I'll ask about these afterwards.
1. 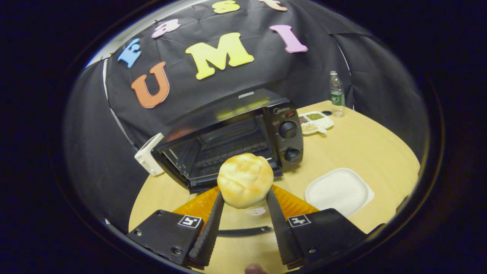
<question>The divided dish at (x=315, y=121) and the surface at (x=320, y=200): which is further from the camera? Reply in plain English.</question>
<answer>Between the divided dish at (x=315, y=121) and the surface at (x=320, y=200), the one lying at greater depth is the divided dish at (x=315, y=121).</answer>
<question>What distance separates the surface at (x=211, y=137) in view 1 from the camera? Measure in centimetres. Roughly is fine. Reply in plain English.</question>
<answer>Relative to the camera, the surface at (x=211, y=137) in view 1 sits at a depth of 49 centimetres.</answer>
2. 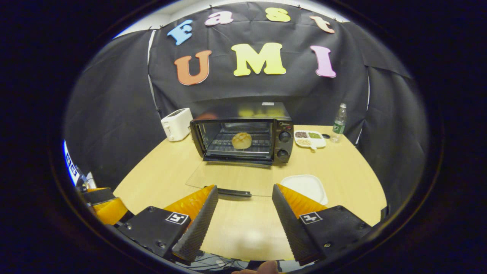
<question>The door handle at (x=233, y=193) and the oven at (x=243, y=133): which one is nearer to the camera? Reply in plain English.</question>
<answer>Looking at the door handle at (x=233, y=193) and the oven at (x=243, y=133), what sits nearer the lens is the door handle.</answer>
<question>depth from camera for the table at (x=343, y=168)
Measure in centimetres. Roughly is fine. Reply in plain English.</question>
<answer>The distance from the camera to the table at (x=343, y=168) comes out to 35 centimetres.</answer>
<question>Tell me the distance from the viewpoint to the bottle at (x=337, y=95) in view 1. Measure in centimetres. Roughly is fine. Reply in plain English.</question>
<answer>The estimated depth of the bottle at (x=337, y=95) in view 1 from the camera is 34 centimetres.</answer>
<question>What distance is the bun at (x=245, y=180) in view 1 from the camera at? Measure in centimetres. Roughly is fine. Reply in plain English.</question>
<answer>The bun at (x=245, y=180) in view 1 sits 11 centimetres from the camera.</answer>
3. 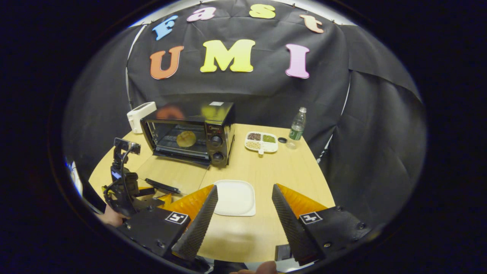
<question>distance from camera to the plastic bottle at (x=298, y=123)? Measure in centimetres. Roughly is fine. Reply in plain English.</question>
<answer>The camera sees the plastic bottle at (x=298, y=123) at a depth of 49 centimetres.</answer>
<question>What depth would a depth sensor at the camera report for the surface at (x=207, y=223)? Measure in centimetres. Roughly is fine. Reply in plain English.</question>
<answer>The surface at (x=207, y=223) appears at a camera distance of 9 centimetres.</answer>
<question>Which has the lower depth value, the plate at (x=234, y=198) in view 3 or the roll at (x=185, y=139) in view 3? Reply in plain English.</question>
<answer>From the camera's viewpoint, the closer of the plate at (x=234, y=198) in view 3 and the roll at (x=185, y=139) in view 3 is the plate.</answer>
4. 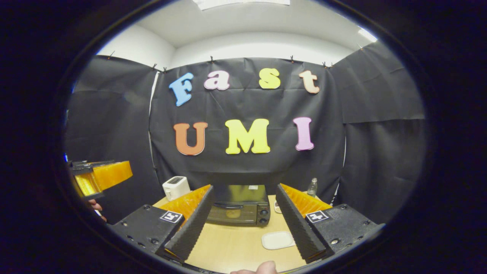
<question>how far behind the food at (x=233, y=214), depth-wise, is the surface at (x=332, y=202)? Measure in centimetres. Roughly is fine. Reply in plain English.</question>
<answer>The depth gap between the food at (x=233, y=214) and the farther surface at (x=332, y=202) is 41 centimetres.</answer>
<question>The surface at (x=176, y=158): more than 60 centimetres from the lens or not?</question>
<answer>yes</answer>
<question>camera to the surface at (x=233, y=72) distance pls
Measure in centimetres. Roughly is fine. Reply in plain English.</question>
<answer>The depth at the surface at (x=233, y=72) is 98 centimetres.</answer>
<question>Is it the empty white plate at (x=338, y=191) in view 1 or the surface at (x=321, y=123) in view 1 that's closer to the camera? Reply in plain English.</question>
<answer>Of the empty white plate at (x=338, y=191) in view 1 and the surface at (x=321, y=123) in view 1, nearest the camera position is the empty white plate at (x=338, y=191) in view 1.</answer>
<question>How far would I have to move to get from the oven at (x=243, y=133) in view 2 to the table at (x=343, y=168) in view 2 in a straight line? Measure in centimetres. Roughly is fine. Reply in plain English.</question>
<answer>The estimated distance from the table at (x=343, y=168) in view 2 to the oven at (x=243, y=133) in view 2 is 44 centimetres.</answer>
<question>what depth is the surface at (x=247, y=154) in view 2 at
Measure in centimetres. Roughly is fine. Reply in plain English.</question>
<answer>From where the picture was taken, the surface at (x=247, y=154) in view 2 is about 46 centimetres away.</answer>
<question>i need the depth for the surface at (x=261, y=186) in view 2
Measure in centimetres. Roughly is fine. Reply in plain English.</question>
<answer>The z-distance from the camera to the surface at (x=261, y=186) in view 2 is 36 centimetres.</answer>
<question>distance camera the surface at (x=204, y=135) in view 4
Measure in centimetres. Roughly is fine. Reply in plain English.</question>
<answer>The range from the camera to the surface at (x=204, y=135) in view 4 is 96 centimetres.</answer>
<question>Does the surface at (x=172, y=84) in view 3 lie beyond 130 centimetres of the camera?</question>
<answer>no</answer>
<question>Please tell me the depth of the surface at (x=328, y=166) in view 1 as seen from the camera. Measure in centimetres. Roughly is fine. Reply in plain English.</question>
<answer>From the lens, the surface at (x=328, y=166) in view 1 is about 25 centimetres away.</answer>
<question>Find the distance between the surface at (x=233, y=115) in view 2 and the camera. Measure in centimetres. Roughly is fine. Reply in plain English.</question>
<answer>The camera is separated from the surface at (x=233, y=115) in view 2 by 39 centimetres.</answer>
